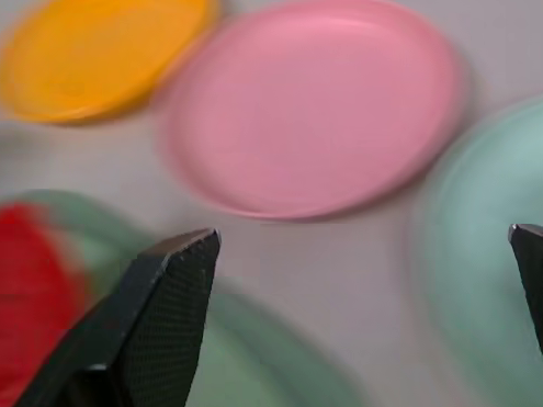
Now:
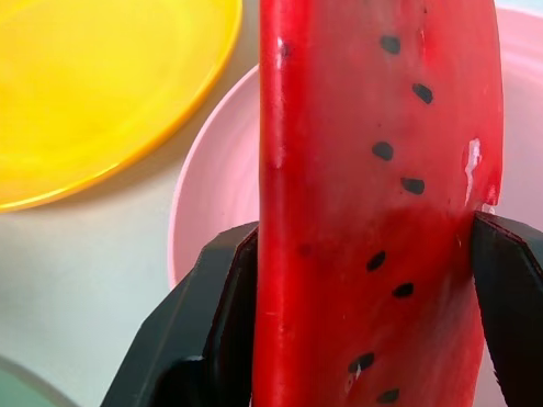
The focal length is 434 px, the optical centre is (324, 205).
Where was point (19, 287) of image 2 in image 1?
[75, 178]
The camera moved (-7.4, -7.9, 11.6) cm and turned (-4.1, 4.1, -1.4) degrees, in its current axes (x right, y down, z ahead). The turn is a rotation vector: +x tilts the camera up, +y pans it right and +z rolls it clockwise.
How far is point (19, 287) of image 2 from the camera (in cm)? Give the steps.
In image 1: (75, 178)
Lens distortion: small
With the camera's turn undone = (75, 178) rotated by (4.1, -4.1, 1.4) degrees = (31, 138)
Disparity in y = 138 - 287 = -149 px
Pixels from centre = 138 - 205 = -67 px
Depth = (focal length * move down - pixels from centre * move ahead) / disparity = (434 * (-7.9) - (-67) * 11.6) / (-149) = (-3428.6 - (-777.2)) / (-149) = -2651.4 / (-149) = 17.8 cm
